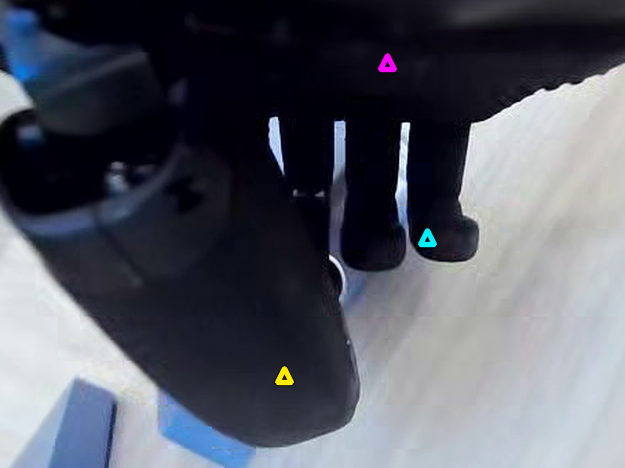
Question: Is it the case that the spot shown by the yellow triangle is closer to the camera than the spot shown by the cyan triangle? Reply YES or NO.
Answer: YES

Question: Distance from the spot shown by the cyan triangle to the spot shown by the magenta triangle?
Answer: Roughly 2.7in

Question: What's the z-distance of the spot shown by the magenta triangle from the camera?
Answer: Roughly 2.1in

